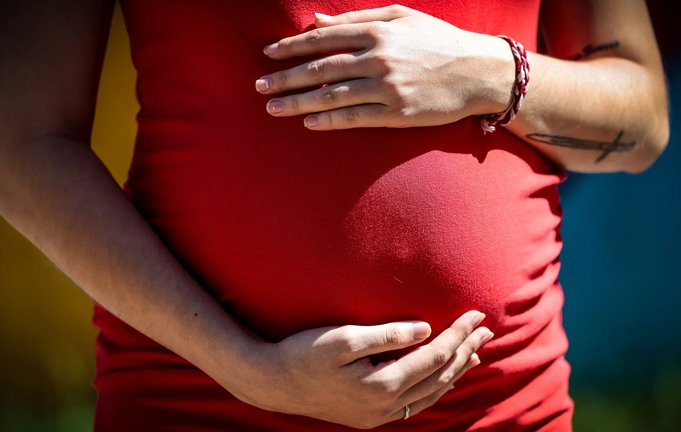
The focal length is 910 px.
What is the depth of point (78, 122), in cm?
59.0
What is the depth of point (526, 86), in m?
0.614
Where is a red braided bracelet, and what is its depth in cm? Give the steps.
Pixel: (517, 89)
Edge pixels: (493, 131), (524, 47)
Apparent span = √((524 − 493)² + (131 − 47)²) = 90 px
Physical span ≈ 6.0 cm
Depth = focal length × physical span / apparent span = 910 × 6.0 / 90 = 60.7 cm
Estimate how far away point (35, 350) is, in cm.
87.3
